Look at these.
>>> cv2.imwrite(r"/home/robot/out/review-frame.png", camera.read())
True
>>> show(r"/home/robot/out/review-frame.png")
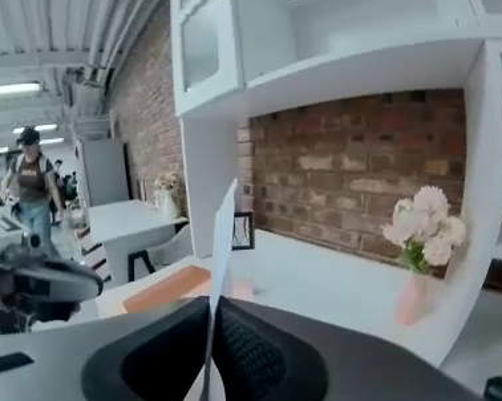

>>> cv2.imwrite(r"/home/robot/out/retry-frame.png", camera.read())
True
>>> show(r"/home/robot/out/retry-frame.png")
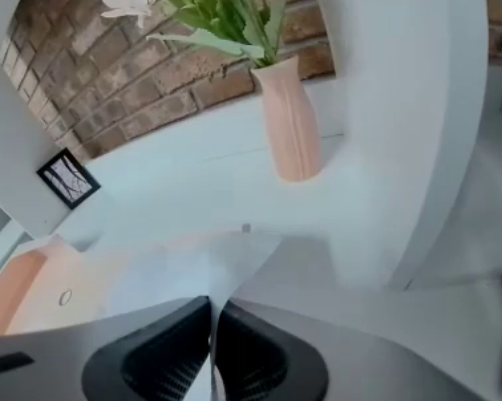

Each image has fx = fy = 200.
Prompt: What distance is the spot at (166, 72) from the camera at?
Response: ~31.8 cm.

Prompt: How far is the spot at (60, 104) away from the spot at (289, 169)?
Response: ~65.1 cm.

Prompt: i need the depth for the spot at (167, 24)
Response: ~25.4 cm.

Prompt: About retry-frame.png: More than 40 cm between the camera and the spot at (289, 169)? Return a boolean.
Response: False

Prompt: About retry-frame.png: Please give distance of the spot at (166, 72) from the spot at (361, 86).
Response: ~34.2 cm.

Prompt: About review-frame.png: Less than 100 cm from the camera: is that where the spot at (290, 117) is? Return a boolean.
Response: True

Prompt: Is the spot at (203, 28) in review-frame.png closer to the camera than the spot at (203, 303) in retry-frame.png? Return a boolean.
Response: False

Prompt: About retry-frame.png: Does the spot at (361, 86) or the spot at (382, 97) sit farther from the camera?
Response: The spot at (361, 86).

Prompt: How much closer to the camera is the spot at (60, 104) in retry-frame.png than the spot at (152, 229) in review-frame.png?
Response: 72.3 cm.

